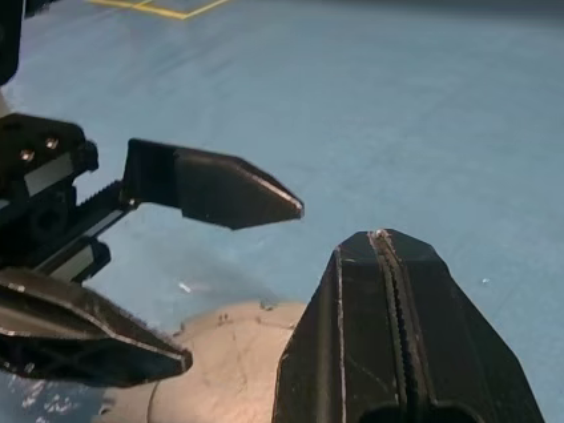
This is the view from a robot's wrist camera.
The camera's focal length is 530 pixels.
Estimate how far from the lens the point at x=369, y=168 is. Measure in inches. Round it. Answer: Approximately 14 inches.
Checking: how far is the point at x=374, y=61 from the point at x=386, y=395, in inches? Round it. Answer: Approximately 18 inches.
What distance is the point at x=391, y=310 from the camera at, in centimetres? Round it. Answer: Approximately 7 centimetres.
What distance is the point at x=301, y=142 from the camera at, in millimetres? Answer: Approximately 387 millimetres.
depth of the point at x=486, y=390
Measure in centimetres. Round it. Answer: Approximately 6 centimetres.
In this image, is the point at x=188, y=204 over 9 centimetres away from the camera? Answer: Yes.
